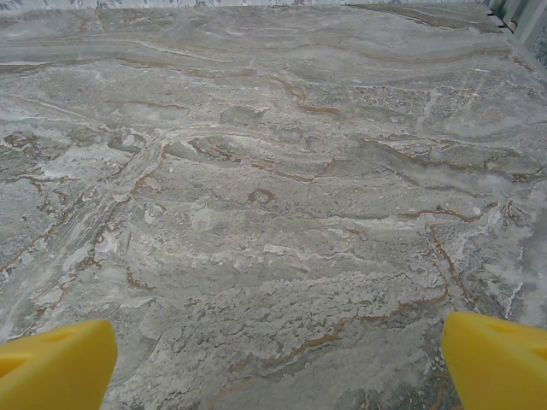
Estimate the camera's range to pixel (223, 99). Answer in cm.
25.6 cm
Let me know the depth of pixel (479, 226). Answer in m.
0.184 m
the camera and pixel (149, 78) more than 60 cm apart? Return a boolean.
false
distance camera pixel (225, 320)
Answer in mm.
154 mm
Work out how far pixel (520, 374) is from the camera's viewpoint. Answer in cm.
6.6 cm
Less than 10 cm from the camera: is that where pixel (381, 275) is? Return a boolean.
false
